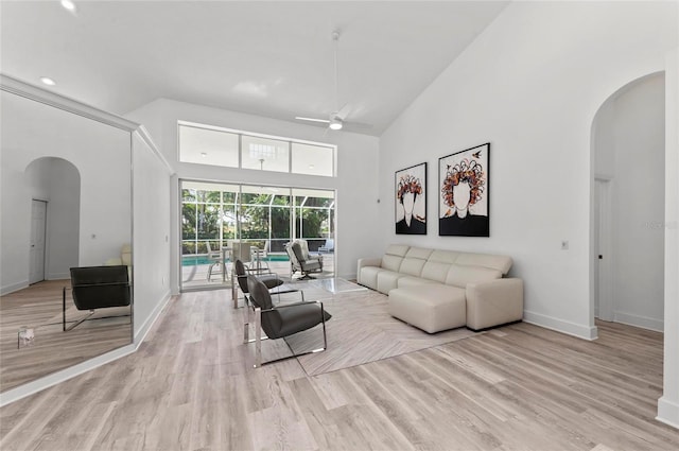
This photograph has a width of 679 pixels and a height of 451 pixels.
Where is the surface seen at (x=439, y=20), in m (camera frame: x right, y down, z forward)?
(1.60, -3.26, 4.35)

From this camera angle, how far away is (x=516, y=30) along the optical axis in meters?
4.12

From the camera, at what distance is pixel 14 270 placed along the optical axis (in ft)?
7.77

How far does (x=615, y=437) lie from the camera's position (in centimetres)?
170

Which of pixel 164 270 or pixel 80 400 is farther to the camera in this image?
pixel 164 270

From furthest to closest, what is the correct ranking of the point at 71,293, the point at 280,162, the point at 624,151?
the point at 280,162
the point at 624,151
the point at 71,293

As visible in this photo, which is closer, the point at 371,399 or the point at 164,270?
the point at 371,399

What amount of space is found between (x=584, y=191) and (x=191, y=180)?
6.50m

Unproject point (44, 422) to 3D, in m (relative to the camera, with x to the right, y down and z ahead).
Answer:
(-2.01, 1.34, 1.85)

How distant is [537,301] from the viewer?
378 cm

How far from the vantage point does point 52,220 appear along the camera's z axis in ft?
8.67

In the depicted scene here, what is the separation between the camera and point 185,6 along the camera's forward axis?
11.5 ft

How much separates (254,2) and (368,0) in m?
1.57

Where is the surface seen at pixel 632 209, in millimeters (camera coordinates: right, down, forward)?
(4018, -218, 3736)

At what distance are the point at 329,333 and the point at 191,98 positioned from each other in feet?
16.8

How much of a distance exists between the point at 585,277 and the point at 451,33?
4.24 metres

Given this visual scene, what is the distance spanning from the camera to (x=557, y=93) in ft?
11.8

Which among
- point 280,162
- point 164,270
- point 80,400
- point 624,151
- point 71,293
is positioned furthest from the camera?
point 280,162

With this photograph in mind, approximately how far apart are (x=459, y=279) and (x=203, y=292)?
4932mm

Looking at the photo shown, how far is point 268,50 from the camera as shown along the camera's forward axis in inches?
173

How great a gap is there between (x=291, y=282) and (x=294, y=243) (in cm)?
91

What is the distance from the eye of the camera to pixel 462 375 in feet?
8.03

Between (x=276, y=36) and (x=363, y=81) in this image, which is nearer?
(x=276, y=36)
